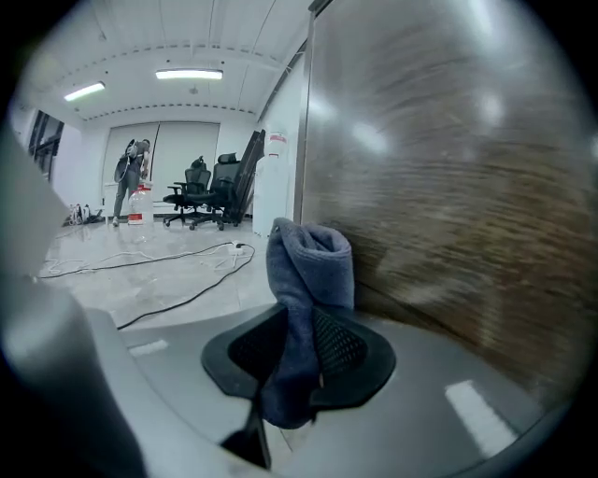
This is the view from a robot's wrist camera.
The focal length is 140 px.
point-to-point distance the spot at (291, 116)–the cloth seen at (309, 272) (inches) = 77.0
distance from camera to the spot at (351, 236) (inches) = 3.6
the spot at (351, 236) ↔ the spot at (346, 137) distance (inches) = 2.7
the spot at (384, 215) depth value (inches) = 2.6
depth of the cloth seen at (309, 272) (inches) = 3.7
estimated 3D distance, the spot at (254, 112) to the spot at (244, 136) (inches) = 27.0
